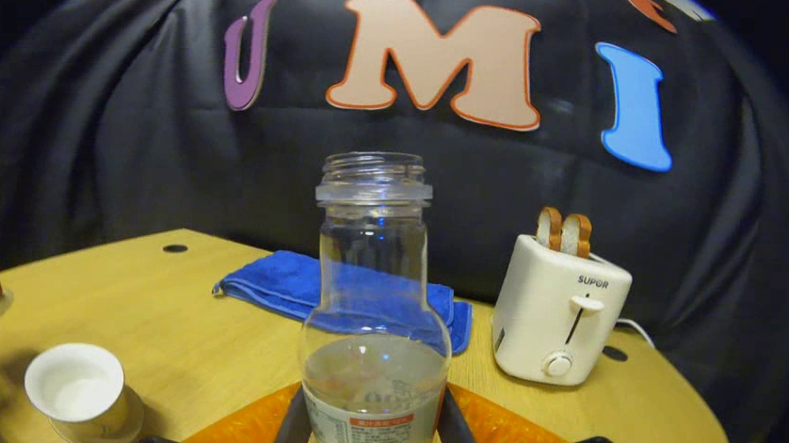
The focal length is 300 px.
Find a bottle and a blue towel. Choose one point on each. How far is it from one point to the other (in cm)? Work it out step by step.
Bottle: at (376, 334), depth ≈ 9.5 cm
Blue towel: at (276, 282), depth ≈ 43.6 cm
Offset in the image plane ≈ 15.5 cm
Depth offset = 43.6 − 9.5 = 34.1 cm
Straight-line distance = √(offset in the image plane² + depth offset²) = √(15.5² + 34.1²) = 37.5 cm
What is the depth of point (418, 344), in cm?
9.8
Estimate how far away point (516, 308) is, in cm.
30.7
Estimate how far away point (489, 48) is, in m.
0.375
